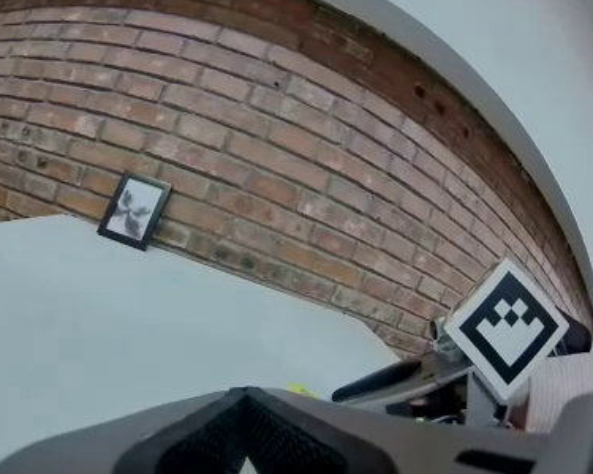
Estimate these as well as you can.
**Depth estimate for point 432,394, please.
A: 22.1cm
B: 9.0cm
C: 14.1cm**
C

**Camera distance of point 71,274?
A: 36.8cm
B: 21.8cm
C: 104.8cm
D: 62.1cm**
B

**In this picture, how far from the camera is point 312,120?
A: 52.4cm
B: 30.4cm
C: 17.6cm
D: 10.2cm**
A

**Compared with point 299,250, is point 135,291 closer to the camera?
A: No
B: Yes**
B

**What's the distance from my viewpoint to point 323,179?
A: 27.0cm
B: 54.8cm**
B

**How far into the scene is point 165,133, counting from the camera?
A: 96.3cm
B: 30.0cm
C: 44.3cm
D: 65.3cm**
C

